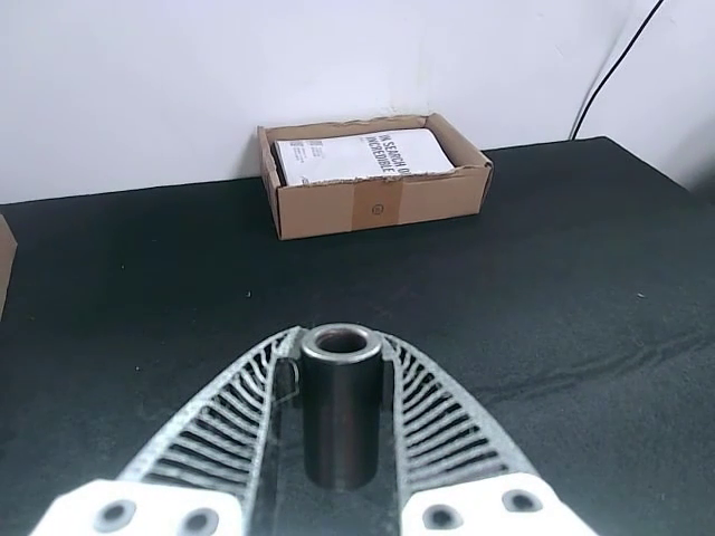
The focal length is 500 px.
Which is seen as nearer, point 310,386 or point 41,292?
point 310,386

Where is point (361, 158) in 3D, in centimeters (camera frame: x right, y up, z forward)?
(-0.8, 9.9, 45.0)

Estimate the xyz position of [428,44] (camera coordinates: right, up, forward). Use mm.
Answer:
(53, 206, 465)

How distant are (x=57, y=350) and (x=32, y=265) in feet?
0.313

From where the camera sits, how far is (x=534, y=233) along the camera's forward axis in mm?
442

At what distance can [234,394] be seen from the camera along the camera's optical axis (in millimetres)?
103

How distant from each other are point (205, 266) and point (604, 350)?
0.958 feet

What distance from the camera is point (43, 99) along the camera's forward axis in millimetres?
390

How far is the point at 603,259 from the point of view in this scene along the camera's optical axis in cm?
41.9

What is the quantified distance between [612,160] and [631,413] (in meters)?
0.347

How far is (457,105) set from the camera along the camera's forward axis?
514 mm

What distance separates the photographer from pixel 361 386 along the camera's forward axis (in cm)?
11.5

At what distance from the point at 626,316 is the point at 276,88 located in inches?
13.37

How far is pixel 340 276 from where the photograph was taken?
381mm

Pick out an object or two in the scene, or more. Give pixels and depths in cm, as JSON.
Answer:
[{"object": "white wall", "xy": [168, 89], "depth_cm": 41.6}, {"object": "dark grey metal tube sleeve", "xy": [340, 424], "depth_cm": 11.8}]

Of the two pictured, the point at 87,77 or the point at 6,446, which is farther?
the point at 87,77

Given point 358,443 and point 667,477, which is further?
point 667,477

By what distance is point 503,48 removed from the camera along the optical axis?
0.492 m
